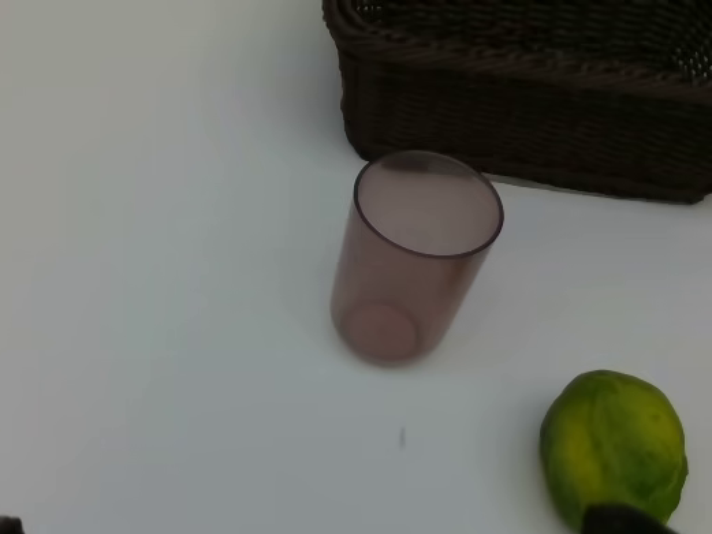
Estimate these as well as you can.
Tell me how long the mauve cup is, end to end.
A. 0.107 m
B. 0.056 m
A. 0.107 m
What does the mauve cup measure across?
A. 0.063 m
B. 0.031 m
A. 0.063 m
Distance of the dark brown basket from the lens?
A. 0.238 m
B. 0.458 m
B. 0.458 m
